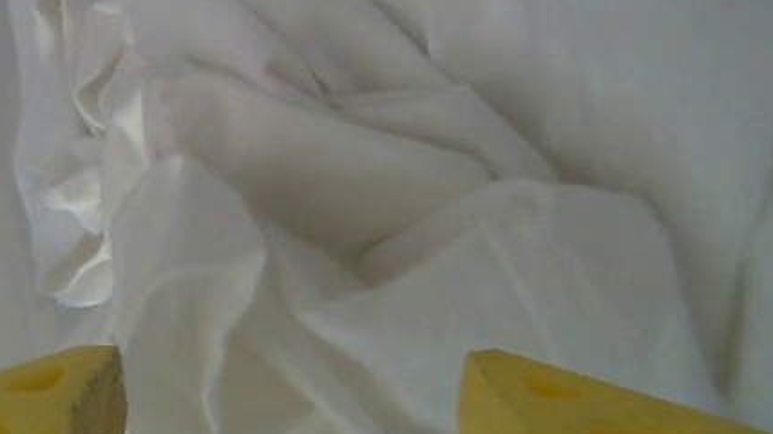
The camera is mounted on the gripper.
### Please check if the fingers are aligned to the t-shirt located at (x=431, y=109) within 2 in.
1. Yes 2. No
1

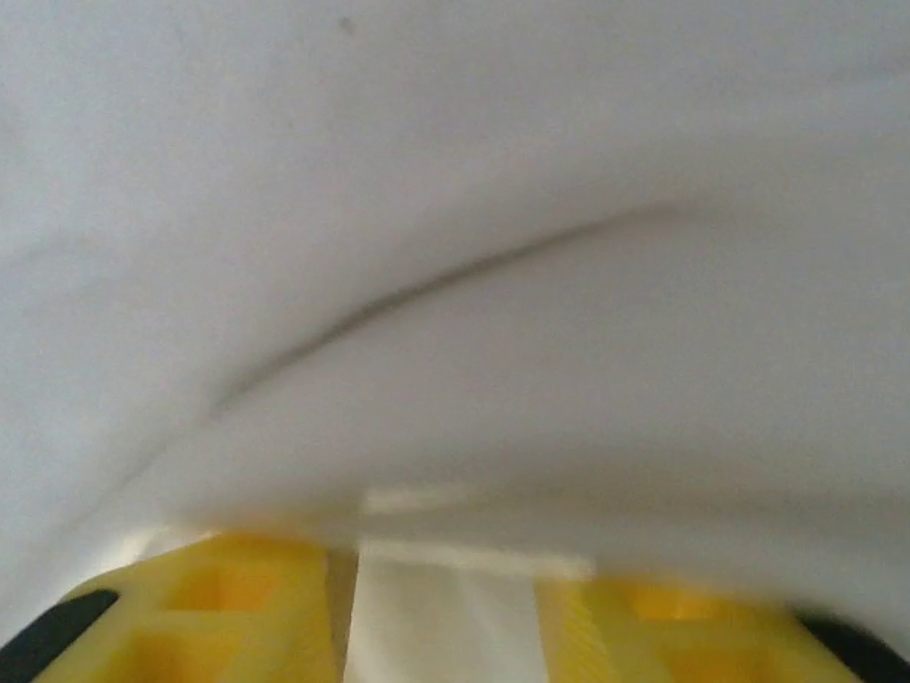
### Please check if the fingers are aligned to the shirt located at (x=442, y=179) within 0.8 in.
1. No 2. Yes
1

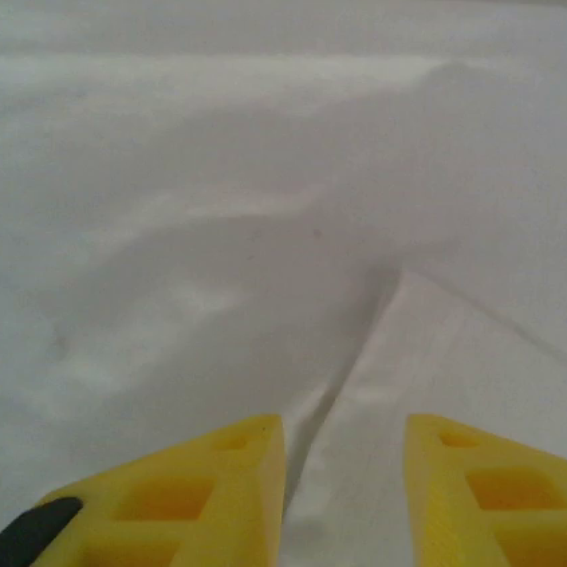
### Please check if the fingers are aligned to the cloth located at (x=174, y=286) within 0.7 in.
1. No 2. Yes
1

